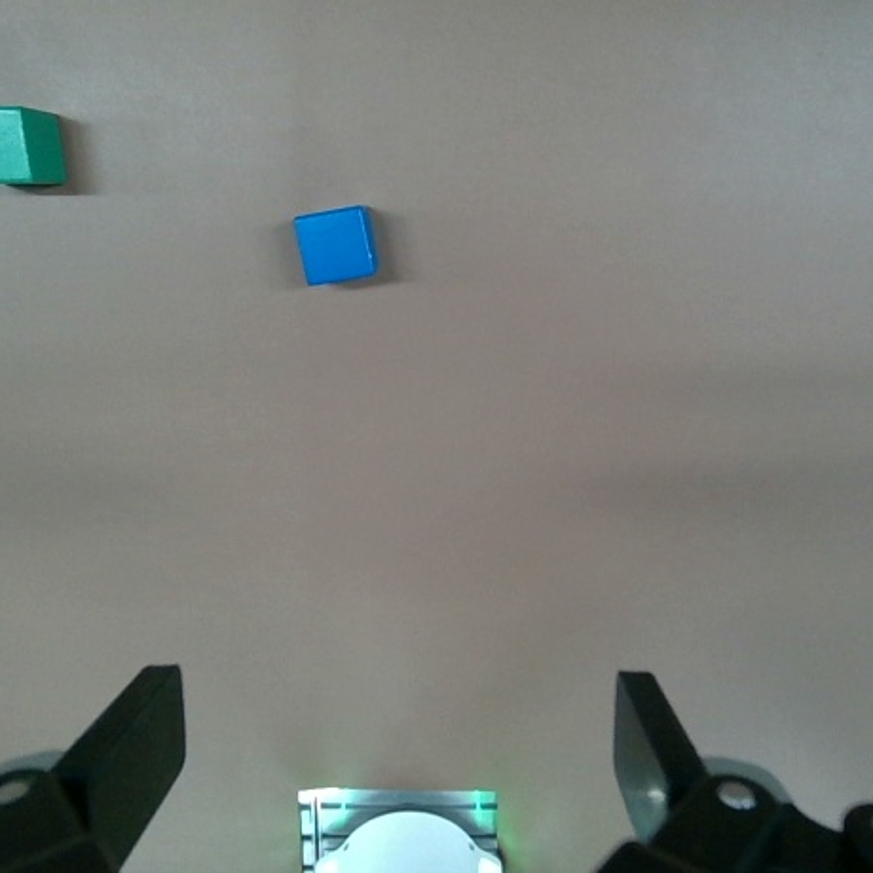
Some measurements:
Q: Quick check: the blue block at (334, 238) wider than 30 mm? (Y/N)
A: Y
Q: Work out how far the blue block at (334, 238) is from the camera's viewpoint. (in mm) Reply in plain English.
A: From where the picture was taken, the blue block at (334, 238) is about 523 mm away.
